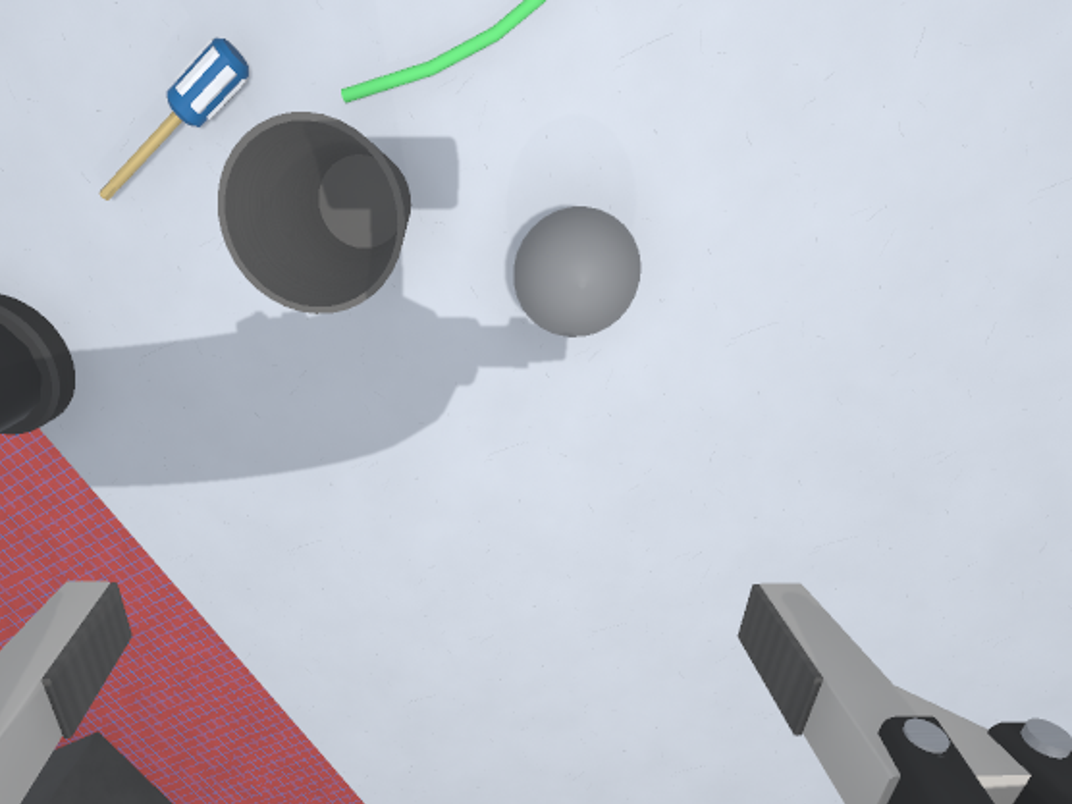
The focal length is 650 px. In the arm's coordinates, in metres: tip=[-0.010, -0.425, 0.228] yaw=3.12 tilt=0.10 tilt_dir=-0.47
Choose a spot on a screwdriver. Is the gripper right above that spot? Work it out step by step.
Screwdriver: pixel (191, 101)
Spot straight below the gripper: (486, 285)
Offset right in the picture ~ -0.154 m
Offset up in the picture ~ 0.092 m
Picture right, in the arm's axes = (cos(yaw), sin(yaw)) = (cos(3.12), sin(3.12)) = (-1.000, 0.022)
Picture up, in the arm's axes = (-sin(yaw), cos(yaw)) = (-0.022, -1.000)
Move = offset right * picture right + offset up * picture up = -0.154 * (-1.000, 0.022) + 0.092 * (-0.022, -1.000) = (0.152, -0.095) m
Goal = tip + move = (-0.010, -0.425) + (0.152, -0.095) = (0.142, -0.520) m
Distance to move = sqrt(0.152**2 + (-0.095)**2) = 0.179 m
Lined up (within 0.02 m)? 0.179 >= 0.02, so no
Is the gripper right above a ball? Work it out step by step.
Ball: pixel (577, 270)
Spot straight below the gripper: (486, 285)
Offset right in the picture ~ 0.045 m
Offset up in the picture ~ 0.020 m
Picture right, in the arm's axes = (cos(yaw), sin(yaw)) = (cos(3.12), sin(3.12)) = (-1.000, 0.022)
Picture up, in the arm's axes = (-sin(yaw), cos(yaw)) = (-0.022, -1.000)
Move = offset right * picture right + offset up * picture up = 0.045 * (-1.000, 0.022) + 0.020 * (-0.022, -1.000) = (-0.045, -0.019) m
Goal = tip + move = (-0.010, -0.425) + (-0.045, -0.019) = (-0.055, -0.444) m
Distance to move = sqrt((-0.045)**2 + (-0.019)**2) = 0.049 m
Lined up (within 0.02 m)? 0.049 >= 0.02, so no
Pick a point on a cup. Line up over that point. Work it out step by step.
Cup: pixel (313, 213)
Spot straight below the gripper: (486, 285)
Offset right in the picture ~ -0.097 m
Offset up in the picture ~ 0.039 m
Picture right, in the arm's axes = (cos(yaw), sin(yaw)) = (cos(3.12), sin(3.12)) = (-1.000, 0.022)
Picture up, in the arm's axes = (-sin(yaw), cos(yaw)) = (-0.022, -1.000)
Move = offset right * picture right + offset up * picture up = -0.097 * (-1.000, 0.022) + 0.039 * (-0.022, -1.000) = (0.096, -0.041) m
Goal = tip + move = (-0.010, -0.425) + (0.096, -0.041) = (0.086, -0.466) m
Distance to move = sqrt(0.096**2 + (-0.041)**2) = 0.104 m
Lined up already (within 0.02 m)? 0.104 >= 0.02, so no
